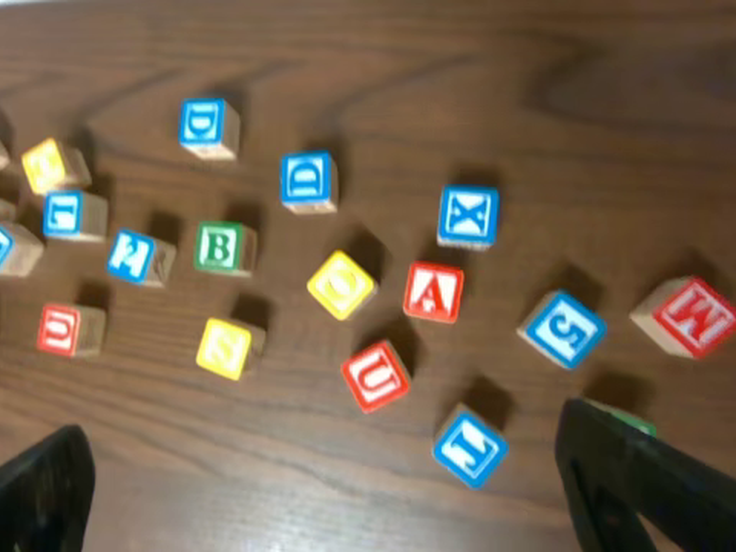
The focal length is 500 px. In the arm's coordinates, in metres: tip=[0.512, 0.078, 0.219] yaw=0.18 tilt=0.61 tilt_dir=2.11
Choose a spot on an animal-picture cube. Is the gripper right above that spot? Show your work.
Animal-picture cube: at (376, 374)
Going straight down, the gripper lands at: (391, 382)
Error right in the picture ≈ -0.008 m
Error up in the picture ≈ 0.005 m
Picture right, in the arm's axes = (cos(yaw), sin(yaw)) = (cos(0.18), sin(0.18)) = (0.984, 0.179)
Picture up, in the arm's axes = (-sin(yaw), cos(yaw)) = (-0.179, 0.984)
Move = error right × picture right + error up × picture up = -0.008 × (0.984, 0.179) + 0.005 × (-0.179, 0.984) = (-0.009, 0.003) m
Target = tip + move = (0.512, 0.078) + (-0.009, 0.003) = (0.503, 0.081) m
Distance to move = √((-0.009)² + 0.003²) = 0.009 m
Lined up (within 0.02 m)? 0.009 < 0.02, so yes
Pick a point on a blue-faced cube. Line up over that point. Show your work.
Blue-faced cube: at (209, 115)
Going straight down, the gripper lands at: (391, 382)
Error right in the picture ≈ -0.112 m
Error up in the picture ≈ 0.168 m
Picture right, in the arm's axes = (cos(yaw), sin(yaw)) = (cos(0.18), sin(0.18)) = (0.984, 0.179)
Picture up, in the arm's axes = (-sin(yaw), cos(yaw)) = (-0.179, 0.984)
Move = error right × picture right + error up × picture up = -0.112 × (0.984, 0.179) + 0.168 × (-0.179, 0.984) = (-0.140, 0.145) m
Target = tip + move = (0.512, 0.078) + (-0.140, 0.145) = (0.372, 0.223) m
Distance to move = √((-0.140)² + 0.145²) = 0.202 m
Lined up already (within 0.02 m)? 0.202 ≥ 0.02, so no
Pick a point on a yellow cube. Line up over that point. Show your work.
Yellow cube: at (341, 285)
Going straight down, the gripper lands at: (391, 382)
Error right in the picture ≈ -0.027 m
Error up in the picture ≈ 0.056 m
Picture right, in the arm's axes = (cos(yaw), sin(yaw)) = (cos(0.18), sin(0.18)) = (0.984, 0.179)
Picture up, in the arm's axes = (-sin(yaw), cos(yaw)) = (-0.179, 0.984)
Move = error right × picture right + error up × picture up = -0.027 × (0.984, 0.179) + 0.056 × (-0.179, 0.984) = (-0.037, 0.050) m
Target = tip + move = (0.512, 0.078) + (-0.037, 0.050) = (0.475, 0.128) m
Distance to move = √((-0.037)² + 0.050²) = 0.062 m
Lined up already (within 0.02 m)? 0.062 ≥ 0.02, so no
